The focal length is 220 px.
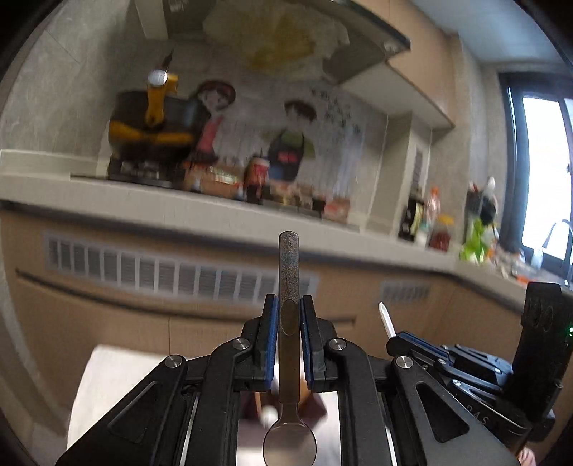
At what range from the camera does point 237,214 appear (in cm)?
33.6

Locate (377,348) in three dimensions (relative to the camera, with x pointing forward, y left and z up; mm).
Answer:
(607, -290, -340)

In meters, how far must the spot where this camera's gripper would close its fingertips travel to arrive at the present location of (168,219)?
0.256

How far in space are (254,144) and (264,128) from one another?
90mm

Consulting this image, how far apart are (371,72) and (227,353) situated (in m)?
1.074

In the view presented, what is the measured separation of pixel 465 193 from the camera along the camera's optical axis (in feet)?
2.570

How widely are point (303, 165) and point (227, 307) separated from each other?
766 millimetres

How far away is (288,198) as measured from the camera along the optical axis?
68.1 centimetres

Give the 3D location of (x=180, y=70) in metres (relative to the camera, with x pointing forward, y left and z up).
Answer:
(0.652, 0.465, 0.748)

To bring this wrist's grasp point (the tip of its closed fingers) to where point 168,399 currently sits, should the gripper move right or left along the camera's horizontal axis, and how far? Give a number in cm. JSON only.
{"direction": "left", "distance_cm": 3.6}

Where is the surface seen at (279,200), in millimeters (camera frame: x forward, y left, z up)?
(673, 24, 130)

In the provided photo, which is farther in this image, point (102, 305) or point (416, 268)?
point (416, 268)

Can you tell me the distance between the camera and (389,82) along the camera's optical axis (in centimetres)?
71.9

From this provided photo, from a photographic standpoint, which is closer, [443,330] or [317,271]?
[317,271]

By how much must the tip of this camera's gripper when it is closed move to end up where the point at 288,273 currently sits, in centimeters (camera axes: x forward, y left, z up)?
(0.2, -0.1, 1.6)

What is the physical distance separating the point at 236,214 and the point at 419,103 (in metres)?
1.058

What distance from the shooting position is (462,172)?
0.789 m

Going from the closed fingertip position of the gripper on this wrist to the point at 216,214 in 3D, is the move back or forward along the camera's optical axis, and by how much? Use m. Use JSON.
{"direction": "forward", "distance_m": 0.194}

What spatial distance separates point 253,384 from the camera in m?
0.066

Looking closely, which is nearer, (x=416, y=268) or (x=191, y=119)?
(x=191, y=119)

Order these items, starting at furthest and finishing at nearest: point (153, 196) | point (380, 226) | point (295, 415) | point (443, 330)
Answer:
point (380, 226), point (443, 330), point (153, 196), point (295, 415)

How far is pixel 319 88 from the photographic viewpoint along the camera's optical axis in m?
0.884

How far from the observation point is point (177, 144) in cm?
46.0

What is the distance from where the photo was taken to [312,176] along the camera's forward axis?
996 millimetres

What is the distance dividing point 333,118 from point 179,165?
0.780 m

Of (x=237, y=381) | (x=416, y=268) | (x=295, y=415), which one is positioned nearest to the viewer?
(x=237, y=381)

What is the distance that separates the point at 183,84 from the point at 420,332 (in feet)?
4.633
